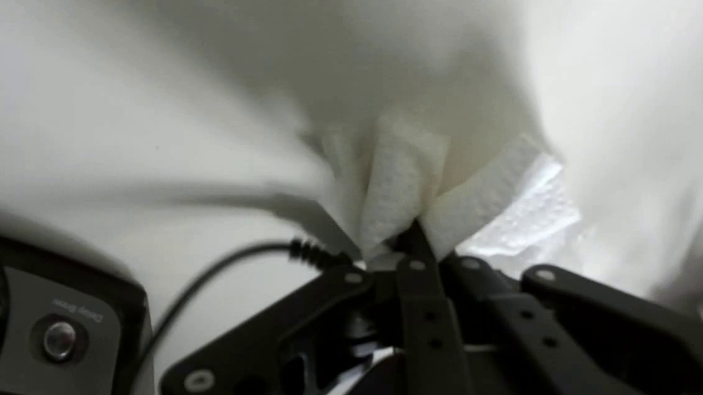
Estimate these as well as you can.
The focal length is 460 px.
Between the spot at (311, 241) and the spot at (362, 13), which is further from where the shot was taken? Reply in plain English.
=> The spot at (311, 241) is the more distant one.
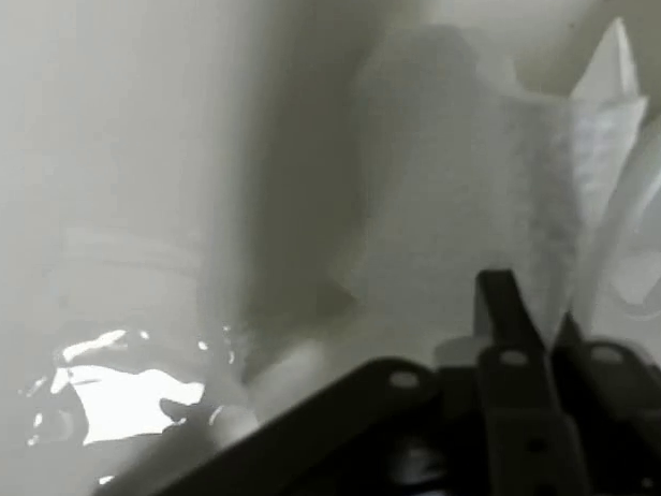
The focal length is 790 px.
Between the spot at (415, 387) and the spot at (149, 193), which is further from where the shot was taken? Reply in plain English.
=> The spot at (149, 193) is the more distant one.
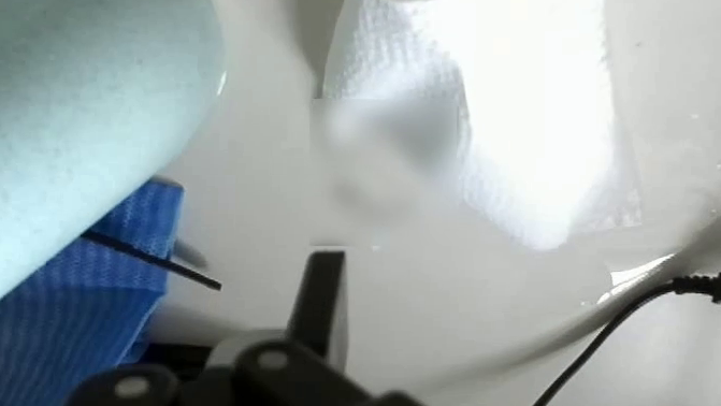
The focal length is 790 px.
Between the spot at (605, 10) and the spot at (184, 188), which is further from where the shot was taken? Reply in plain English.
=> The spot at (184, 188) is the more distant one.
